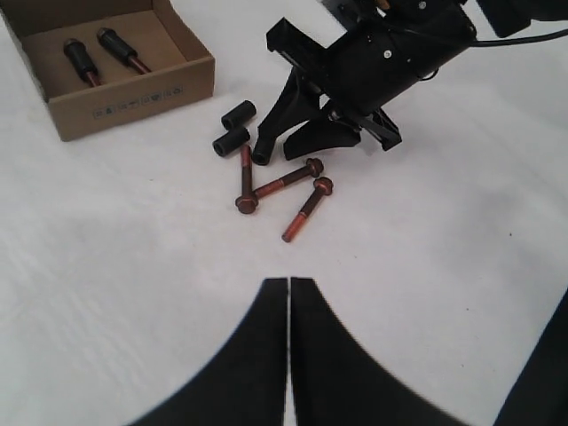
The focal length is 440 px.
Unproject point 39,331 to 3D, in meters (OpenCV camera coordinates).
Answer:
(-0.170, 0.095, 0.307)

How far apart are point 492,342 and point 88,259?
1.086 ft

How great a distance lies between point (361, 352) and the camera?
8.0 cm

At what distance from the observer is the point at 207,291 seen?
1.127ft

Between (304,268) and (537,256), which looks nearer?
(304,268)

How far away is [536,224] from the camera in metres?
0.44

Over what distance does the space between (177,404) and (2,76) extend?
17.57 inches

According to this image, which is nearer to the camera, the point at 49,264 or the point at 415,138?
the point at 49,264

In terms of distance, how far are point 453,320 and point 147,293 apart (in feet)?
0.82

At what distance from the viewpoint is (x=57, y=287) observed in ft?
1.06

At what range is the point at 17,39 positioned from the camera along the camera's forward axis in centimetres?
38.1

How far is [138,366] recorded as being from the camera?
30.8cm

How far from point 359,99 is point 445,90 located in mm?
228

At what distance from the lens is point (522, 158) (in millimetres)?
482

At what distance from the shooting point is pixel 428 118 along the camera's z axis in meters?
0.49

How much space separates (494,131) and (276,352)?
0.49 m

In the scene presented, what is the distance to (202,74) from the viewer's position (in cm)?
40.9

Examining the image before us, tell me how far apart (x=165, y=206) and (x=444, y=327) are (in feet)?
0.83

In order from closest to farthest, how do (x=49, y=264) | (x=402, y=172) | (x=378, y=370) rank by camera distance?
(x=378, y=370) < (x=49, y=264) < (x=402, y=172)

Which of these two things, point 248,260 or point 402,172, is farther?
point 402,172

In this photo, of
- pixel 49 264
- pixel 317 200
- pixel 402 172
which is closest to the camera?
pixel 49 264

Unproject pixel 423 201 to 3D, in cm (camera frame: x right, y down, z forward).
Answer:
(13.5, 0.7, 42.7)

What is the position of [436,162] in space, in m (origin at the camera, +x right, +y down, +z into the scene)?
(0.157, -0.032, 0.456)
